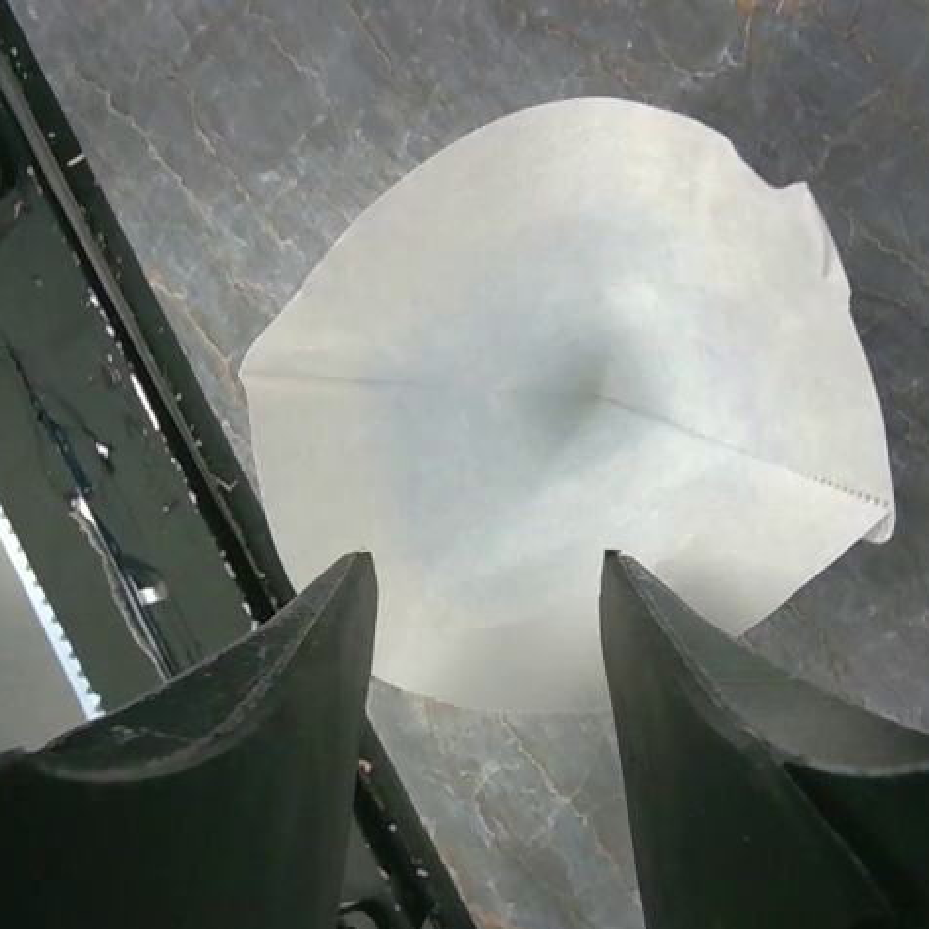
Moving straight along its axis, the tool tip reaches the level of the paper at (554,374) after 55 mm.
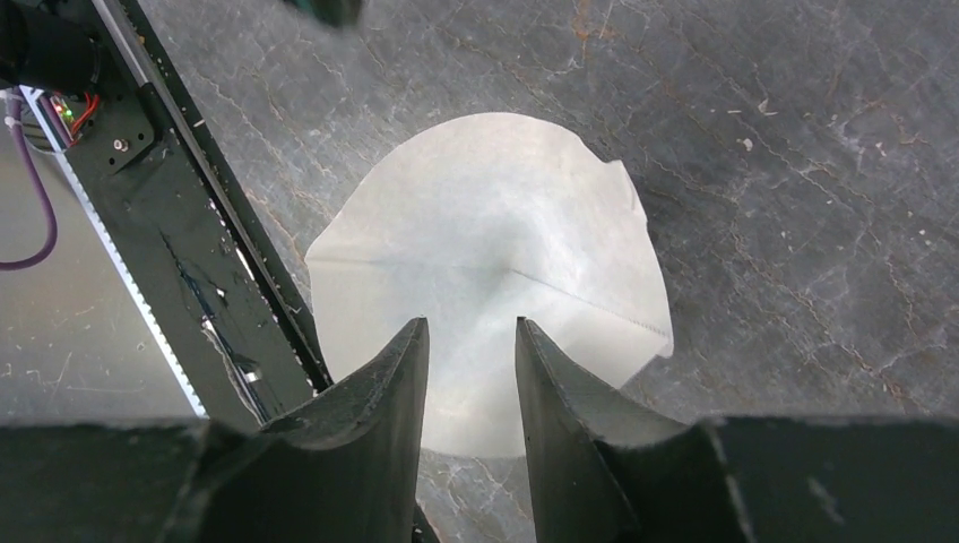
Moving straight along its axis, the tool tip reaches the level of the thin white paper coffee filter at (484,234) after 43 mm.
